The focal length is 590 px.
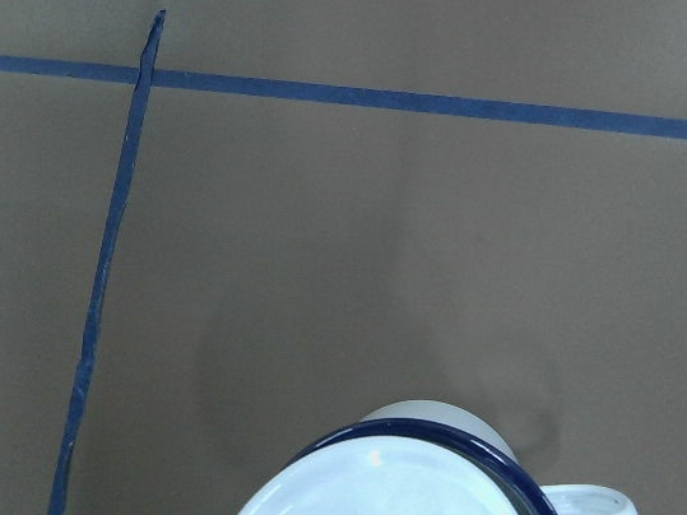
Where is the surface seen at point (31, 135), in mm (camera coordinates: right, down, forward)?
(-185, -72, 360)

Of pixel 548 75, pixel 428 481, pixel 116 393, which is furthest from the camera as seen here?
pixel 116 393

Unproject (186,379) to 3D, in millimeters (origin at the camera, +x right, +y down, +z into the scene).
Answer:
(-85, 66, 323)

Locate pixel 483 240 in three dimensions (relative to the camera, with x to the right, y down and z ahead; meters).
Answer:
(0.072, -0.009, 0.300)

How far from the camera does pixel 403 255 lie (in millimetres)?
307

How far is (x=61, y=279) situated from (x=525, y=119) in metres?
0.272

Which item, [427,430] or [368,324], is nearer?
[427,430]

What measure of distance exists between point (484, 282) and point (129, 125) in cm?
22.0

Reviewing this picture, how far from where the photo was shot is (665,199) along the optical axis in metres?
0.284

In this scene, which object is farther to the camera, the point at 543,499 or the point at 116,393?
the point at 116,393

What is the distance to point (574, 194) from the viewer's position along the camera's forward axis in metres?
0.293

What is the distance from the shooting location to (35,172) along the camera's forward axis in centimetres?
35.6

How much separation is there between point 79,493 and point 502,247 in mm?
264

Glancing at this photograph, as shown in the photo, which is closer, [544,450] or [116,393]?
[544,450]

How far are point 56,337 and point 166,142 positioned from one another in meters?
0.127

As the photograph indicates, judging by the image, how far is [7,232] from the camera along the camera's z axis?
356mm

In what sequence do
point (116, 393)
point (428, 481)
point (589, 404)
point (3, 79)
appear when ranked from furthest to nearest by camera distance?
point (3, 79), point (116, 393), point (589, 404), point (428, 481)

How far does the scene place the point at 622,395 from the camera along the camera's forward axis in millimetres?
278

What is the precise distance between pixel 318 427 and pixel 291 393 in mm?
23

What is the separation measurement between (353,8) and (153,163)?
0.142 metres

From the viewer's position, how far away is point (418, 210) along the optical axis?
30.8cm

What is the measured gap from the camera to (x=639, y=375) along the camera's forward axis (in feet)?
0.912

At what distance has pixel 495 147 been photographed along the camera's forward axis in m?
0.304
